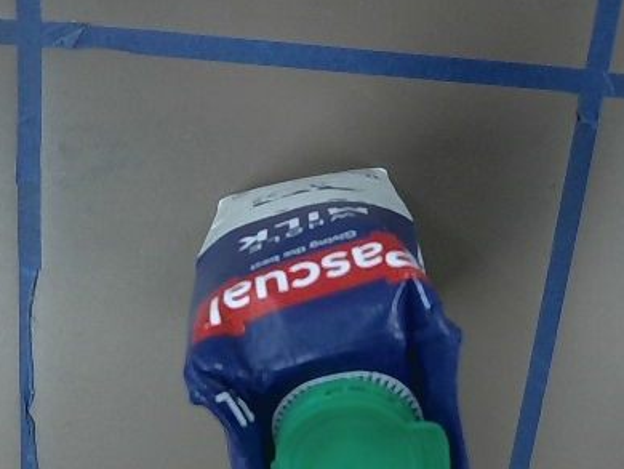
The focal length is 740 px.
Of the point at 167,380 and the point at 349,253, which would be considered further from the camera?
the point at 167,380

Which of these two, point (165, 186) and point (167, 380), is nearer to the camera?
point (165, 186)

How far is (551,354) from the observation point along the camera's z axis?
349mm

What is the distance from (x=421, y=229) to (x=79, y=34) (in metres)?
0.167

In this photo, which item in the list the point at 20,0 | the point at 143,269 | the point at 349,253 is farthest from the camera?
the point at 143,269

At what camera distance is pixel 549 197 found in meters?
0.330

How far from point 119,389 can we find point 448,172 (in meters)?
0.182

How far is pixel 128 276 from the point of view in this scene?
333mm

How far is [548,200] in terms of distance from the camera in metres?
0.330

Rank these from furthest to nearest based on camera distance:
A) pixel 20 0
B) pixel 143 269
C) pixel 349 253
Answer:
pixel 143 269
pixel 20 0
pixel 349 253

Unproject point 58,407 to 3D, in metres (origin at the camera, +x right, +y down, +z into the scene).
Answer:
(-0.120, 0.082, 0.348)

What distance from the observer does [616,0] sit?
1.019 ft

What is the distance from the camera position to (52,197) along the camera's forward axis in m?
0.324

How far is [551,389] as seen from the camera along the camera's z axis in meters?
0.353

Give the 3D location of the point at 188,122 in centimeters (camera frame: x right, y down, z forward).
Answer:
(-5.3, -4.7, 31.7)

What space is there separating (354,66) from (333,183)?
63 mm

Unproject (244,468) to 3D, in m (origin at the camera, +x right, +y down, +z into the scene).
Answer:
(-0.014, 0.048, 0.151)

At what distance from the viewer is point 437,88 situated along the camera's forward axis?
31.7 cm

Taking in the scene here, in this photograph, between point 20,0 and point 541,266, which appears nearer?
point 20,0

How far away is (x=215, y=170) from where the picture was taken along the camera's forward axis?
323 millimetres

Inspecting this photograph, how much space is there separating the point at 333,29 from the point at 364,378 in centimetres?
19.5

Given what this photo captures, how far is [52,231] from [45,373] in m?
0.069

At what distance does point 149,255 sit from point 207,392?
0.626 feet
